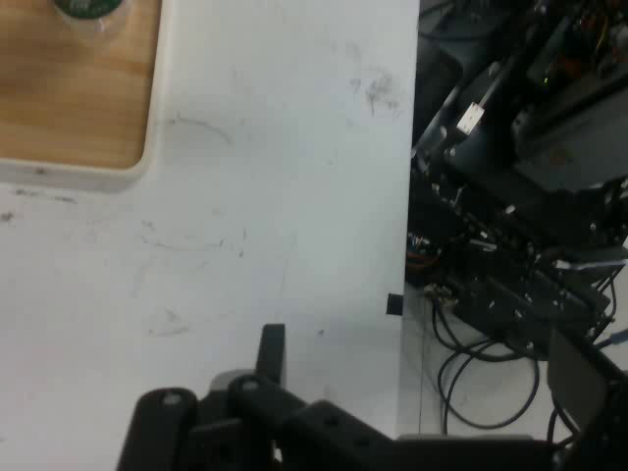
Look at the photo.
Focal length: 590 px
How far from the spot at (221,195) is the spot at (234,18)? Give it in cm.
around 15.6 cm

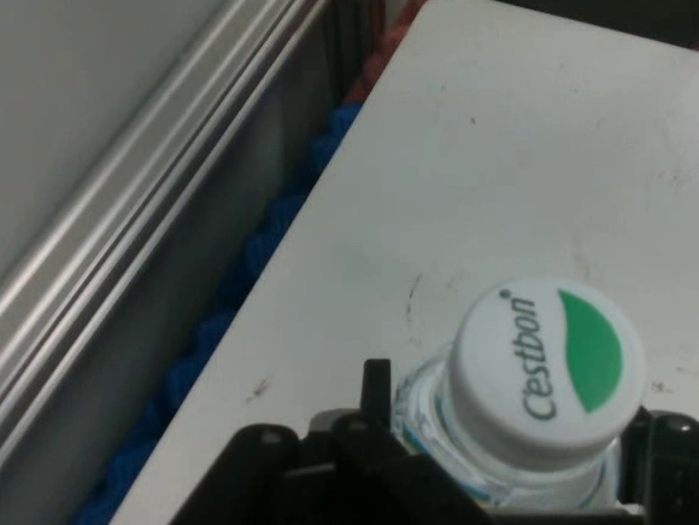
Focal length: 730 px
How far from the spot at (110,432) is the spot at (219,233)? Give it in cm.
around 23.4 cm

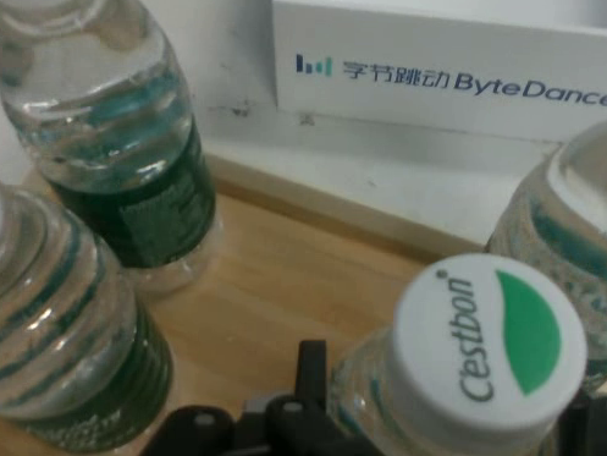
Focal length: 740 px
How far from the spot at (101,17) is the spot at (292,174)? Give it in cm.
around 17.4 cm

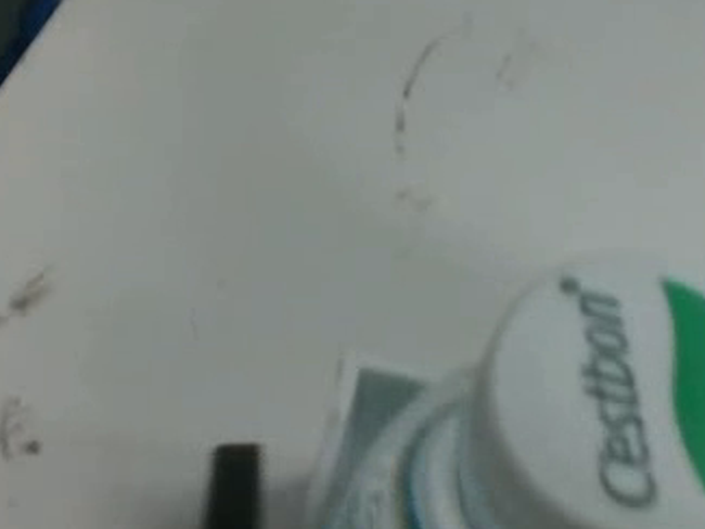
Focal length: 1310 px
How far from the spot at (103,42) is the spot at (619,202)? Give it in cm.
around 15.4 cm

